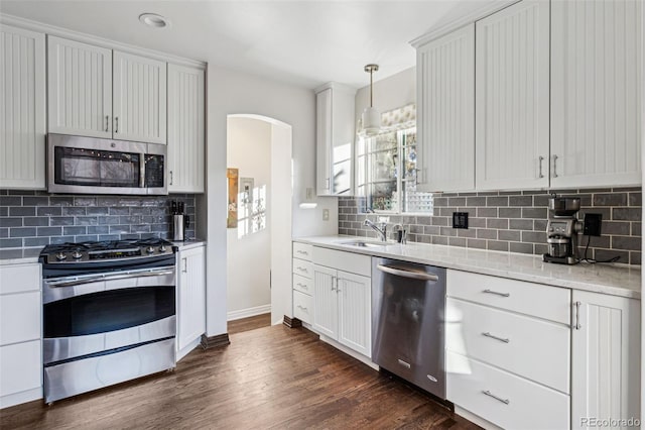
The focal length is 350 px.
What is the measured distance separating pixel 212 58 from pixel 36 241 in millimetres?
2014

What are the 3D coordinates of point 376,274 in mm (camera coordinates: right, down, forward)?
(396, 433, 2596)

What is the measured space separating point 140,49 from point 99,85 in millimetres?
439

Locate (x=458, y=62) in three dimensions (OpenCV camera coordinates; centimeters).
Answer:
(93, -105, 243)

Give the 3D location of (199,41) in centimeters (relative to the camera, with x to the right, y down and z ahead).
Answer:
(-95, -133, 272)

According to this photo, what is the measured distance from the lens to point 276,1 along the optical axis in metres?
2.16

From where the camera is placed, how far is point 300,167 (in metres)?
3.74

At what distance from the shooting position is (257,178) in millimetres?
4363

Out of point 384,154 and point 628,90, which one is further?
point 384,154

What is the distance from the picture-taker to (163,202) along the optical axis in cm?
331

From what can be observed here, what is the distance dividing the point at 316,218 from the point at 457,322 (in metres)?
2.10

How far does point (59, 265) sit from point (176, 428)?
1.28m

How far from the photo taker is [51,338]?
7.54 ft

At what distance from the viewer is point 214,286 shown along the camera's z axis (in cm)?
321

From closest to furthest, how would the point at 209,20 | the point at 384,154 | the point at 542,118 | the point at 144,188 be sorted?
the point at 542,118 < the point at 209,20 < the point at 144,188 < the point at 384,154

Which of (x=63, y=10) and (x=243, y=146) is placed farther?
(x=243, y=146)

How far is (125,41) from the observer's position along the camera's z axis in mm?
2734

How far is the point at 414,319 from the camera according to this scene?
231cm

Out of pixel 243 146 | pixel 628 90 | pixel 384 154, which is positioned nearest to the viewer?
pixel 628 90

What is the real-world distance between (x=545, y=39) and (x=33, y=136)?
334cm

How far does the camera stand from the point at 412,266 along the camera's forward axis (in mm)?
2312

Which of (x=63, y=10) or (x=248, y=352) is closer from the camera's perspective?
(x=63, y=10)

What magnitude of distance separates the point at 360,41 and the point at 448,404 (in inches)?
102
